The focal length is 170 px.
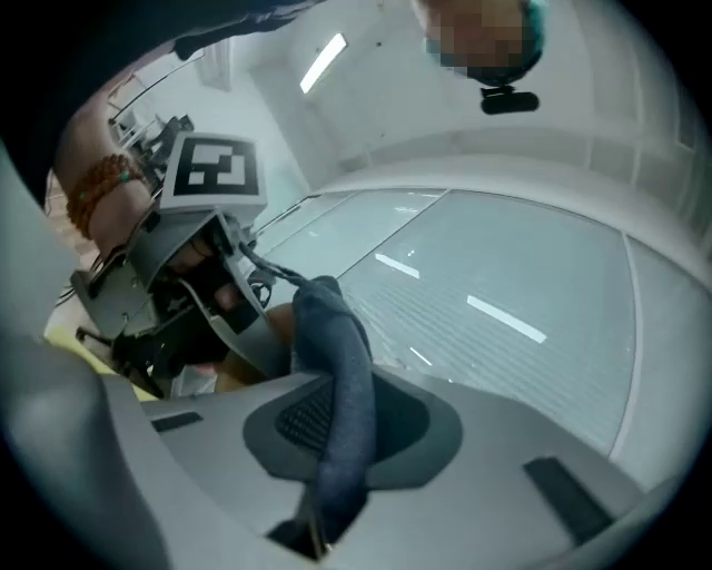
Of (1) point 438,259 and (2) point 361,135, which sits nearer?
(1) point 438,259

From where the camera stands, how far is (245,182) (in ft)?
0.30

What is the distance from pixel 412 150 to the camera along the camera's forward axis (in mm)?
1914

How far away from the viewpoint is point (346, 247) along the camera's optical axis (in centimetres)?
93.2

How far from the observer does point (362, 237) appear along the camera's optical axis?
0.95 meters

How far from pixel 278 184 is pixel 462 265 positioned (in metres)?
3.56

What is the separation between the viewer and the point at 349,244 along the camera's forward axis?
94.5cm

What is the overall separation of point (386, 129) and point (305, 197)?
6.757 ft

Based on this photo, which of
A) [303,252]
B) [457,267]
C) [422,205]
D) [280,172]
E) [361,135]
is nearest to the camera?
[457,267]

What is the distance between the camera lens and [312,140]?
281.4cm

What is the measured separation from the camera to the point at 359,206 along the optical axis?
136.7 cm

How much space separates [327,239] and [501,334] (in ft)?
3.42

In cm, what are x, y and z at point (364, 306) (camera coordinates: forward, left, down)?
(60.4, -3.3, 8.9)

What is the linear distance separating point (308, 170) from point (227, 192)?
3870 mm

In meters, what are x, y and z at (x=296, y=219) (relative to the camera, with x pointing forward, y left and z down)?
(1.929, 0.717, -0.763)

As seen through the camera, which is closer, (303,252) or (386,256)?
(386,256)

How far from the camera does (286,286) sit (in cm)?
88.5
